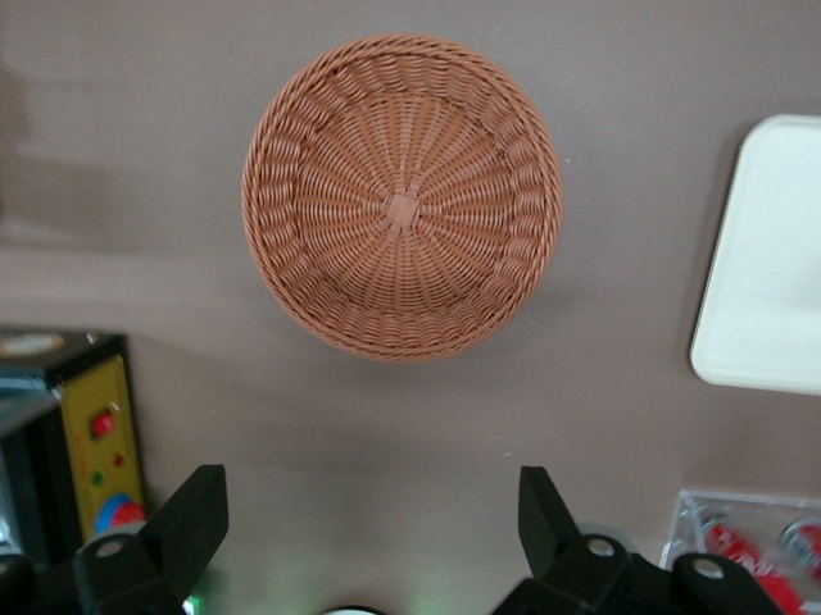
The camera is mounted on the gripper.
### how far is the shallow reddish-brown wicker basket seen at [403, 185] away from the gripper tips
Around 14.7 in.

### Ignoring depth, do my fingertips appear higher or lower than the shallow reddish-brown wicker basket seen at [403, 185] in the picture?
Lower.

